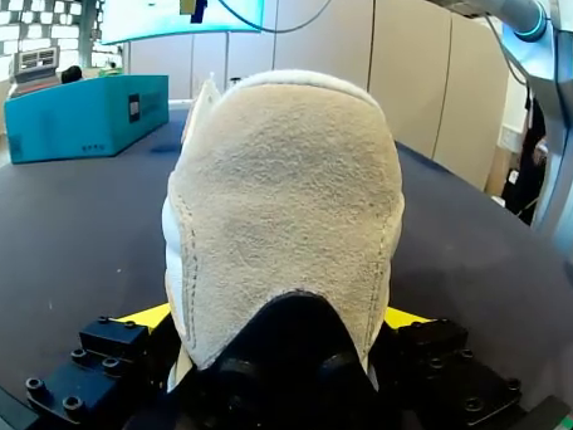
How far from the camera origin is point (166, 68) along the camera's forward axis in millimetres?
2003

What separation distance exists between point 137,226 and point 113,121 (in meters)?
0.278

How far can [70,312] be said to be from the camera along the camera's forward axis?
0.115 m

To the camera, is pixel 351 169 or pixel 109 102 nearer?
pixel 351 169

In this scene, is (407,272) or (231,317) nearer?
(231,317)

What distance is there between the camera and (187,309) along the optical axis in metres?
0.067

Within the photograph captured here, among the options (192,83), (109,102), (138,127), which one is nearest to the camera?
(109,102)

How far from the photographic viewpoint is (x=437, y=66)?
6.106ft

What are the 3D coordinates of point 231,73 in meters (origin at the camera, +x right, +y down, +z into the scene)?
(-0.463, -1.214, 2.022)

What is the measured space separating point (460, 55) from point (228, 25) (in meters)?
2.120

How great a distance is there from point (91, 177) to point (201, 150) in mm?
343

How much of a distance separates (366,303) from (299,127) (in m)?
0.050

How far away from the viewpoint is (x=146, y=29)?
1146 mm

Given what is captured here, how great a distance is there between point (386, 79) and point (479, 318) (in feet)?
7.582

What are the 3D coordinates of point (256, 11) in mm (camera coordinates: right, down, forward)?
(-159, -1168, 1200)

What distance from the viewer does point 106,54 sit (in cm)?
342.1

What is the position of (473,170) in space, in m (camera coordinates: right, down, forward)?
(2.024, -0.457, 2.331)

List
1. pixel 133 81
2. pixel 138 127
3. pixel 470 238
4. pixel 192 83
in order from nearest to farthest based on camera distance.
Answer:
pixel 470 238 < pixel 133 81 < pixel 138 127 < pixel 192 83

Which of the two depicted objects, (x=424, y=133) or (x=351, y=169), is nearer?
(x=351, y=169)

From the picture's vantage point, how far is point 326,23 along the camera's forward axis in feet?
5.730

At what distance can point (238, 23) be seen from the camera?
1214 mm

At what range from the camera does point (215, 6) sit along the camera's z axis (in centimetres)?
114.2
